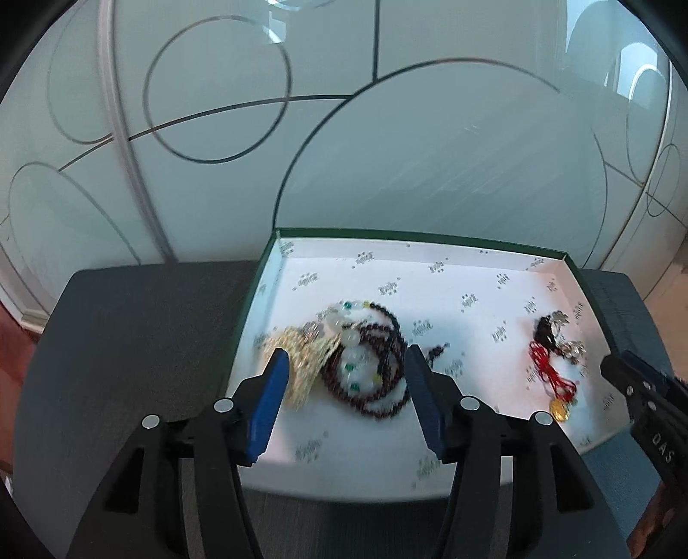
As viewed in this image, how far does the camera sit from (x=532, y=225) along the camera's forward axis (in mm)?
270

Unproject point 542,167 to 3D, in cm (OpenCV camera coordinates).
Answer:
(22.0, -13.5, 21.1)

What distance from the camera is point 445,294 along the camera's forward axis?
0.755 ft

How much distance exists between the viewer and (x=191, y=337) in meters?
0.195

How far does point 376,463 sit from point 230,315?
16.5cm

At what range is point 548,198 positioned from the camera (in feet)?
0.784

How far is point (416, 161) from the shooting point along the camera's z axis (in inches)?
8.80

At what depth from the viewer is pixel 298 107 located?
0.604ft

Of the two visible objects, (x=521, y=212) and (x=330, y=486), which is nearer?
(x=330, y=486)

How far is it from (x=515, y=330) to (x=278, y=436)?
213 millimetres

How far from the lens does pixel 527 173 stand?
220mm

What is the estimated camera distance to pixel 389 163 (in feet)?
0.740

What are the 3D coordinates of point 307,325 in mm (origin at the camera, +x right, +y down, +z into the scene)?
(-30, 29, 199)

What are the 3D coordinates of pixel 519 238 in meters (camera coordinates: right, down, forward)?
(0.226, -0.064, 0.286)

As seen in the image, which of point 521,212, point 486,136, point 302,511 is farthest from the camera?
point 521,212

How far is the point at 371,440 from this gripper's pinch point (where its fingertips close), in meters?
0.066

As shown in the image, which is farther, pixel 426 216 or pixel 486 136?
pixel 426 216

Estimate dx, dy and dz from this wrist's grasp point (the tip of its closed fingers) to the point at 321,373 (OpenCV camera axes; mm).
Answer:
(-16, 22, 39)

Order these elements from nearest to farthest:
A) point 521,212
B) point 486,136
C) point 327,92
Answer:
point 327,92 → point 486,136 → point 521,212

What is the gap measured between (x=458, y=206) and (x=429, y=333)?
14.7cm

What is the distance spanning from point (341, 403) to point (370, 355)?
39 millimetres

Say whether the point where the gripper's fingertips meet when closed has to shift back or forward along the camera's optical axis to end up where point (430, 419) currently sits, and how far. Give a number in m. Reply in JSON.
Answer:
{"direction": "back", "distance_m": 0.053}

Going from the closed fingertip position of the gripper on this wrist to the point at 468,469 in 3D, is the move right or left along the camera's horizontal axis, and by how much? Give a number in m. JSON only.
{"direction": "right", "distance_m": 0.031}

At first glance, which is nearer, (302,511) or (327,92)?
(302,511)

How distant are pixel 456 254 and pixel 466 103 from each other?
15.0cm

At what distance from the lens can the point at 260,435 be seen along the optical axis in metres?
0.072

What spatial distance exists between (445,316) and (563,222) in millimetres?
247
